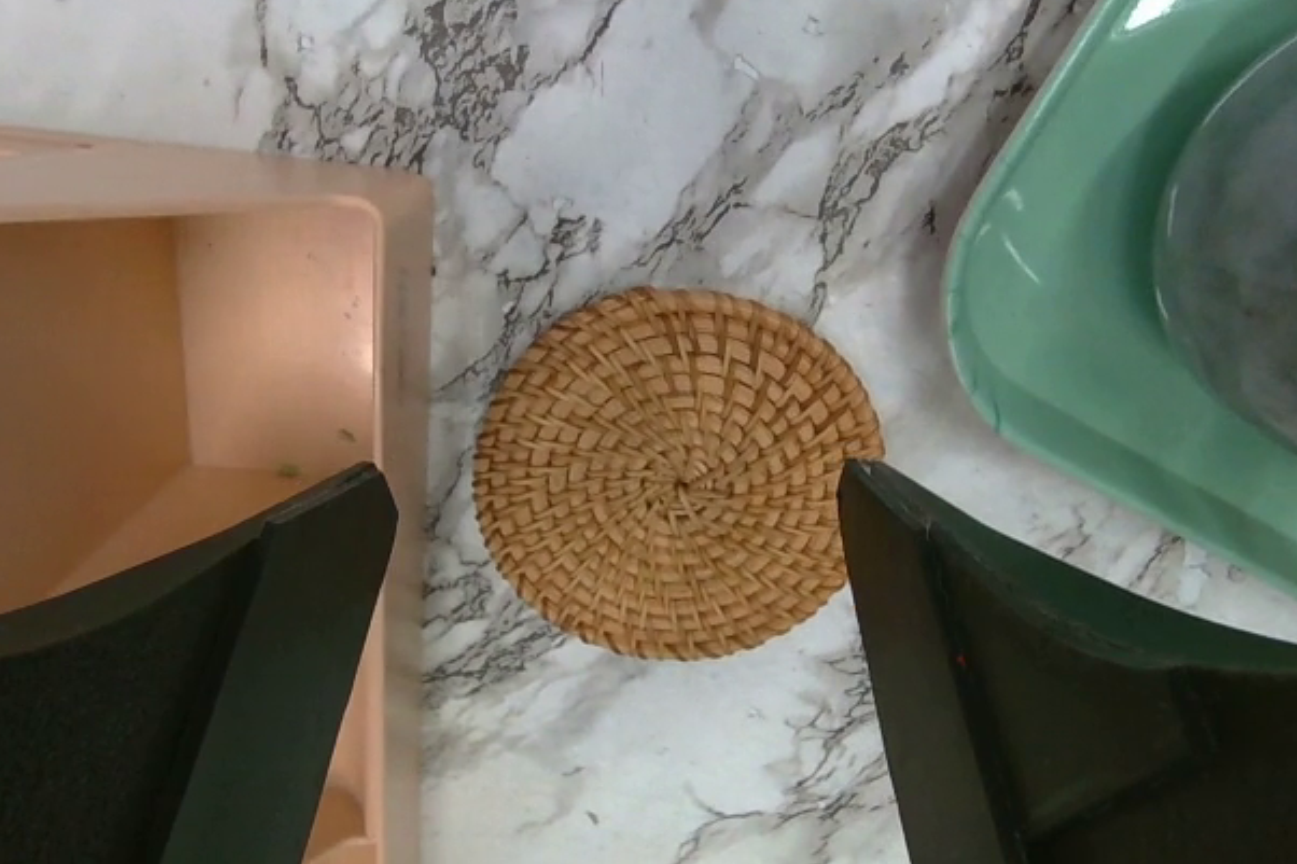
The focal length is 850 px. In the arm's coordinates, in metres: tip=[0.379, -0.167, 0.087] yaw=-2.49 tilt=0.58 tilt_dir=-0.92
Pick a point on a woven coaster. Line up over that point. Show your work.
Woven coaster: pixel (668, 438)
Going straight down, the gripper lands at: (623, 376)
Error right in the picture ≈ 0.011 m
Error up in the picture ≈ -0.017 m
Picture right, in the arm's axes = (cos(yaw), sin(yaw)) = (cos(-2.49), sin(-2.49)) = (-0.795, -0.606)
Picture up, in the arm's axes = (-sin(yaw), cos(yaw)) = (0.606, -0.795)
Move = error right * picture right + error up * picture up = 0.011 * (-0.795, -0.606) + (-0.017) * (0.606, -0.795) = (-0.019, 0.007) m
New position = tip + move = (0.379, -0.167) + (-0.019, 0.007) = (0.360, -0.160) m
Distance to move = sqrt((-0.019)^2 + 0.007^2) = 0.02025 m
Lined up before the move (within 0.02 m)? 0.02025 >= 0.02, so no
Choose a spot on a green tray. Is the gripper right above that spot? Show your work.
Green tray: pixel (1065, 363)
Going straight down, the gripper lands at: (623, 376)
Error right in the picture ≈ 0.111 m
Error up in the picture ≈ 0.002 m
Picture right, in the arm's axes = (cos(yaw), sin(yaw)) = (cos(-2.49), sin(-2.49)) = (-0.795, -0.606)
Picture up, in the arm's axes = (-sin(yaw), cos(yaw)) = (0.606, -0.795)
Move = error right * picture right + error up * picture up = 0.111 * (-0.795, -0.606) + 0.002 * (0.606, -0.795) = (-0.087, -0.069) m
New position = tip + move = (0.379, -0.167) + (-0.087, -0.069) = (0.292, -0.236) m
Distance to move = sqrt((-0.087)^2 + (-0.069)^2) = 0.111 m
Lined up (within 0.02 m)? 0.111 >= 0.02, so no
